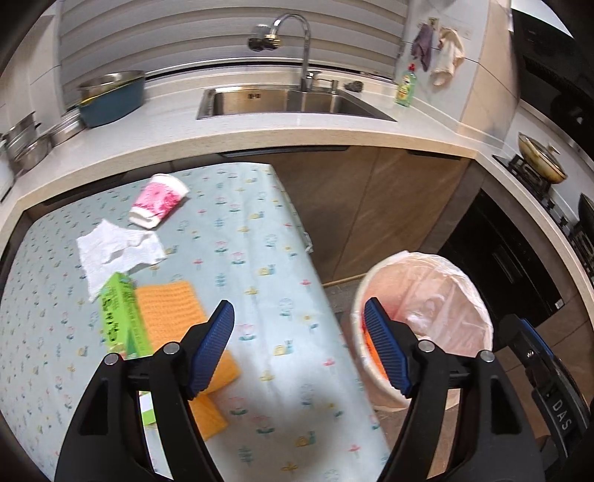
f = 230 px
Comparing the spot at pixel 266,218 and the spot at pixel 240,403, the more distant object is the spot at pixel 266,218.
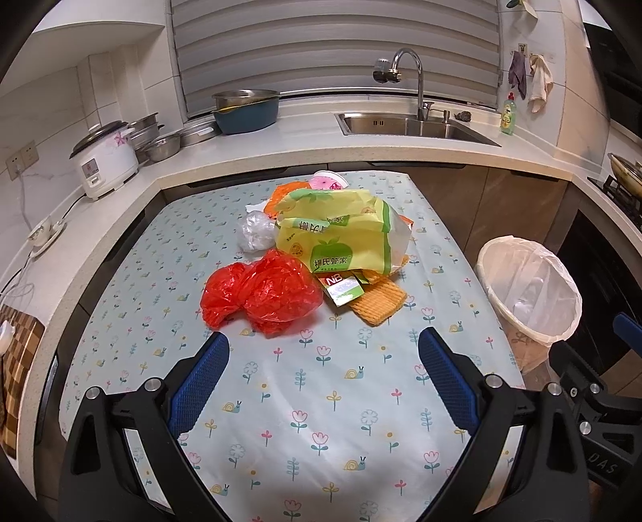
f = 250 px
Comparing the spot at pixel 468,379 and the spot at pixel 439,320, the more distant object is the spot at pixel 439,320.
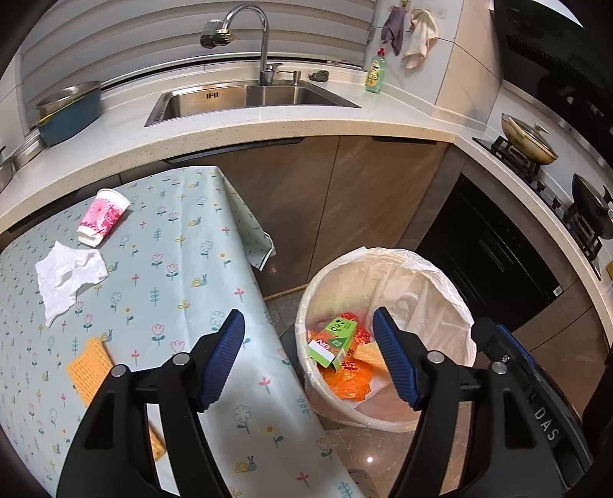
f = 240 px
Comparing the spot at pixel 108,227 and the spot at pixel 383,85, the more distant object is the spot at pixel 383,85.
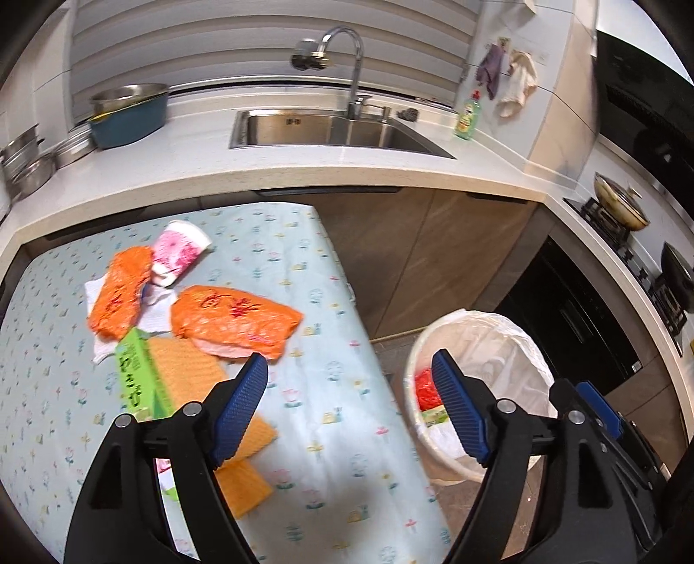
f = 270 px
Comparing the spot at pixel 454,496 and the spot at pixel 292,318, the more distant object is the spot at pixel 454,496.
